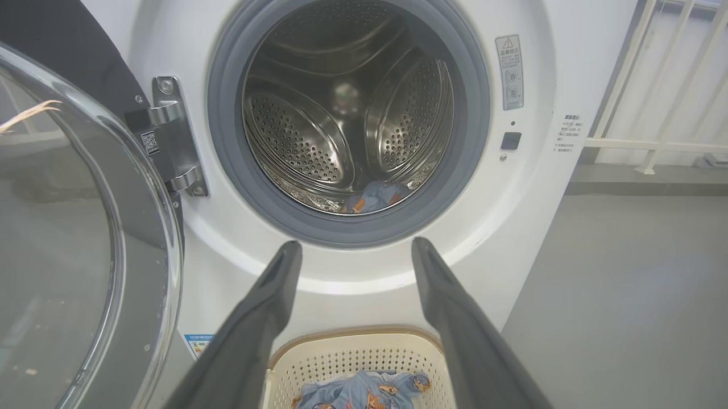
- At what distance from the camera does the spot at (613, 20) appear (cm)? Answer in JSON.
- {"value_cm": 27.9}
- At what distance from the camera does the spot at (503, 167) appear (cm)? Answer in JSON.
- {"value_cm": 37.7}
- At what distance from the camera does the spot at (550, 198) appear (cm)? Answer in JSON.
- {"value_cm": 38.8}
- At what distance from the camera does the spot at (514, 316) appear (cm)? Answer in JSON.
- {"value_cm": 66.6}
